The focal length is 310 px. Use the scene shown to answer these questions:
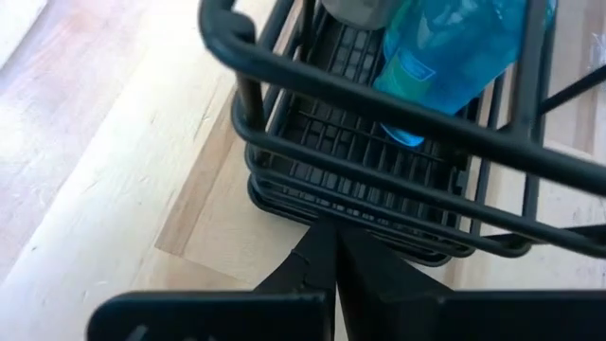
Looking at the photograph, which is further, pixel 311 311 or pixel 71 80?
pixel 71 80

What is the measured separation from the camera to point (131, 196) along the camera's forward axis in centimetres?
13.3

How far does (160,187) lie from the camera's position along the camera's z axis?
13.5 cm

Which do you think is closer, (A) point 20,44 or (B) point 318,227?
(B) point 318,227

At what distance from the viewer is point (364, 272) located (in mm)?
67

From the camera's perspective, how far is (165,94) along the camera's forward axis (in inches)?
5.87

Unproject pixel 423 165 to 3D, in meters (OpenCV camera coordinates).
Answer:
(0.057, -0.004, 0.147)

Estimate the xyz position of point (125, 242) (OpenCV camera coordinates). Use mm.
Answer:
(-75, 29, 127)

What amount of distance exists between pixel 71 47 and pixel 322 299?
0.601 feet

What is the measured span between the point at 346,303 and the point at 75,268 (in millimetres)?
110

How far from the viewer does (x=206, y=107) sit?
0.489ft

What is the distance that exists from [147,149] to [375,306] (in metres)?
0.12

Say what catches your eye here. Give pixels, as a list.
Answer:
- translucent blue bottle [445,47]

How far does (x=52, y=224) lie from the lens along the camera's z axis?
0.415ft

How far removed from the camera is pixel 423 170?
14.6 cm

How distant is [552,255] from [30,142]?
247mm

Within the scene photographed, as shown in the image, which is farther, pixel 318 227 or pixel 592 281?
pixel 592 281

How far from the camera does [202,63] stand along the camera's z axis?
0.513 ft
